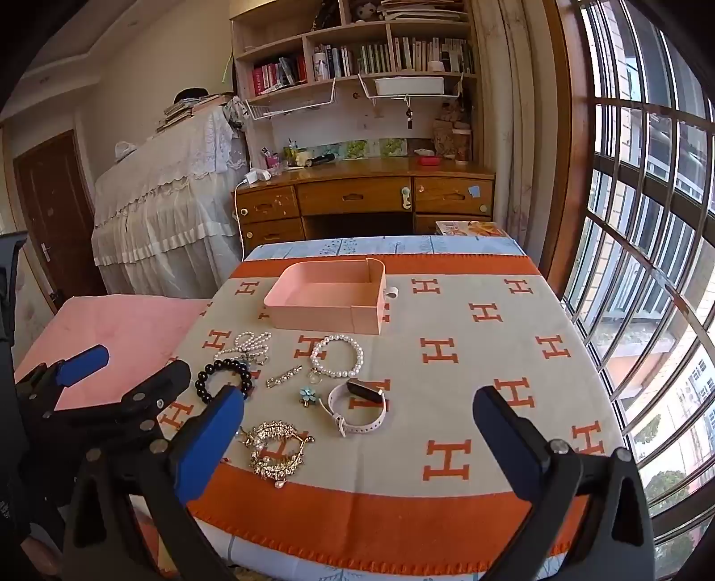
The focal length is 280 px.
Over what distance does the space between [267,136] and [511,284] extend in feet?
5.037

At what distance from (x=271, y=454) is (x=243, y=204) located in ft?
3.916

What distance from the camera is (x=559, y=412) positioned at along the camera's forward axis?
0.784 ft

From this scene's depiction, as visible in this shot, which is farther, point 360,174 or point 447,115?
point 447,115

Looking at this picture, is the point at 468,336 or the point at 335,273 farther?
the point at 335,273

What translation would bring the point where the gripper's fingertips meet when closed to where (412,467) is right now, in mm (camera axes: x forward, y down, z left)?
(101, 118, -51)

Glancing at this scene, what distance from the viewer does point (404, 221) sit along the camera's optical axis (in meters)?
1.159

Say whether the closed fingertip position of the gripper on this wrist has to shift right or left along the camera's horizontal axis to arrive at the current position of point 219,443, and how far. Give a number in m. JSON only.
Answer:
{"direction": "left", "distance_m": 0.052}

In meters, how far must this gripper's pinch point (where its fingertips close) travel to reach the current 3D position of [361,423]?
0.172

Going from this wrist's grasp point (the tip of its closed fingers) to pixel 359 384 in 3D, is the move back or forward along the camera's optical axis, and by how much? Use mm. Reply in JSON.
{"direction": "forward", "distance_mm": 160}

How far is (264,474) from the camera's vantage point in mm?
232

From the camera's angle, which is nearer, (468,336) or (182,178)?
(468,336)

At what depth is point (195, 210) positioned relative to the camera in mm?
1104

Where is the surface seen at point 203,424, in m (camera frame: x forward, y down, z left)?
(0.077, 0.040, 0.054)

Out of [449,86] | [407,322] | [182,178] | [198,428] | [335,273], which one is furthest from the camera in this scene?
[182,178]

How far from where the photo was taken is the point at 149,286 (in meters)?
1.406

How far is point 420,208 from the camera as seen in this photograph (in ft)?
3.441

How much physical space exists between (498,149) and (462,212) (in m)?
0.317

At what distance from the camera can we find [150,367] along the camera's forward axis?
0.546 meters

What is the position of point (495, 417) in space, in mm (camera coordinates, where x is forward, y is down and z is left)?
(87, 41, -51)

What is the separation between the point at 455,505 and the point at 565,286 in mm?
972

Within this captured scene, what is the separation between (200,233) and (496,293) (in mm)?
1311

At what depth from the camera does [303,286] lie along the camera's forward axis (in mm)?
496

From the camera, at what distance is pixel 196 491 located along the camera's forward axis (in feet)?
0.198

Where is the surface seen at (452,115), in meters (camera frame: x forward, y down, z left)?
(1.097, -0.995, -0.489)

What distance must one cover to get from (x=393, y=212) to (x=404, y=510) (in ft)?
3.508

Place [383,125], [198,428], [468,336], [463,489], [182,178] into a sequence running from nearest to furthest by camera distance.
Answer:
[198,428] < [463,489] < [468,336] < [182,178] < [383,125]
